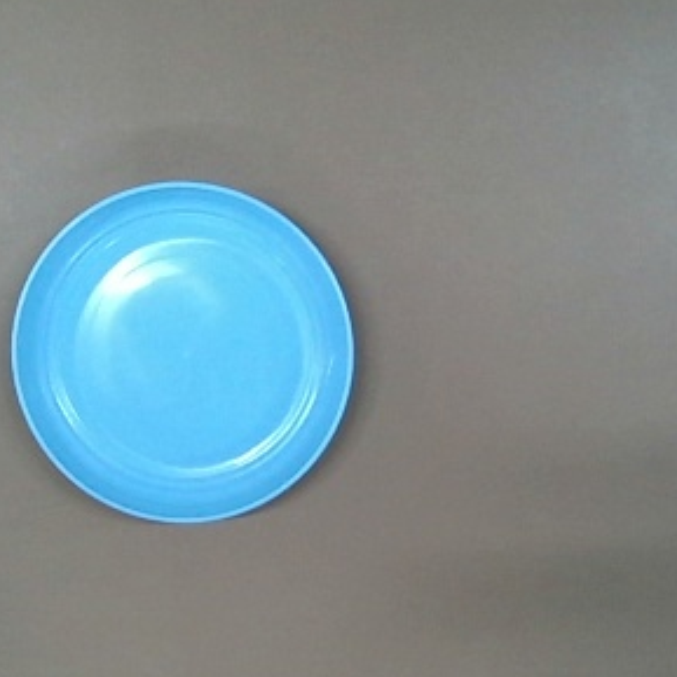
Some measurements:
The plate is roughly 20.1 cm across.
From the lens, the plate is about 54.3 cm away.
